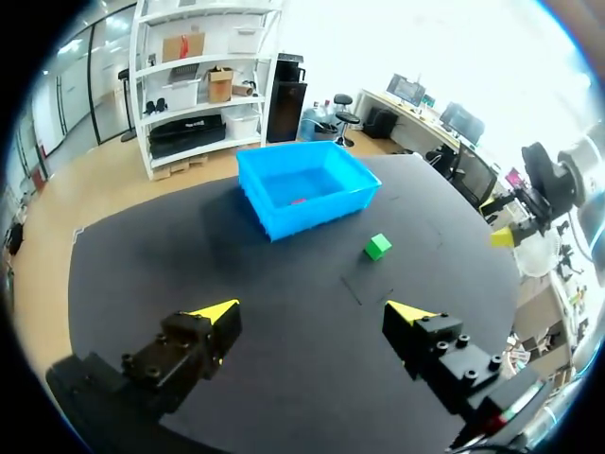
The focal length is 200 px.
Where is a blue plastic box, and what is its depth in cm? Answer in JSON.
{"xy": [299, 186], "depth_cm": 40.0}
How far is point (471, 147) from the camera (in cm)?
171.6
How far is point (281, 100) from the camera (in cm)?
162.0
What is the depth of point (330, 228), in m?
0.35
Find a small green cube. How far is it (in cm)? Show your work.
Position in the image: (379, 245)
Endpoints: (368, 255), (386, 238)
Apparent size = sqrt((386 - 368)^2 + (255 - 238)^2) = 25 px
Actual size: about 4.2 cm
Distance from the camera = focal length * actual size / apparent size = 200 * 4.2 / 25 = 33.6 cm
